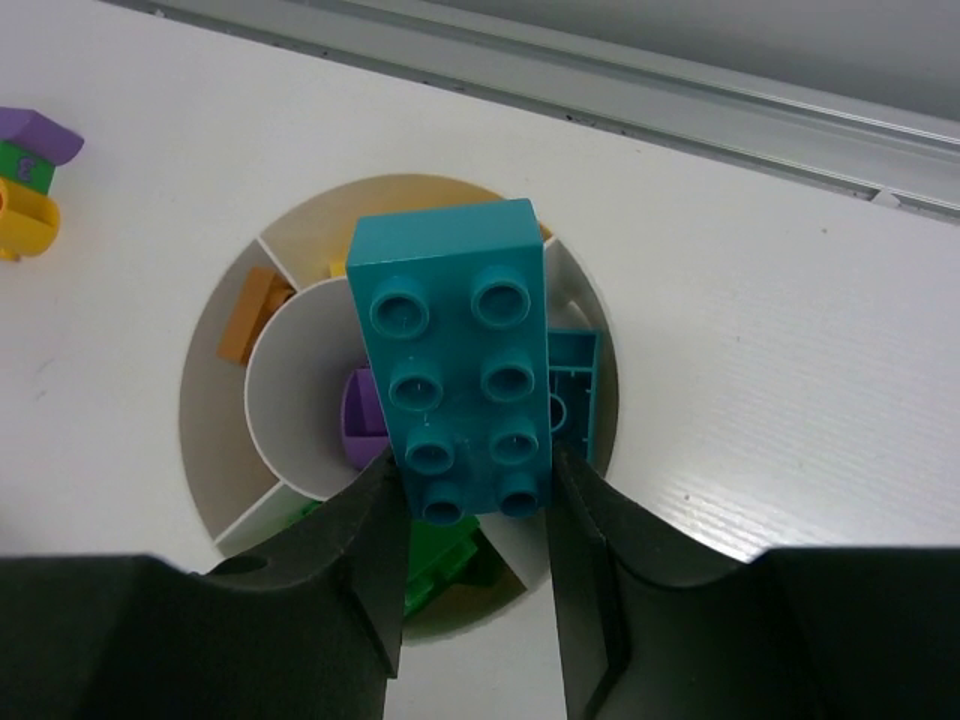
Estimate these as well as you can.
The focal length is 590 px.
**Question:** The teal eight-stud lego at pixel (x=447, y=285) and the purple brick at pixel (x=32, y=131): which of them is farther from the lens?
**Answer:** purple brick

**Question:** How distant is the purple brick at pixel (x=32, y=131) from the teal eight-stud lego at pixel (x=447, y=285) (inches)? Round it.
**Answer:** 14

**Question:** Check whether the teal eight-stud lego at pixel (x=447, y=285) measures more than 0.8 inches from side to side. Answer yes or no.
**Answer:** yes

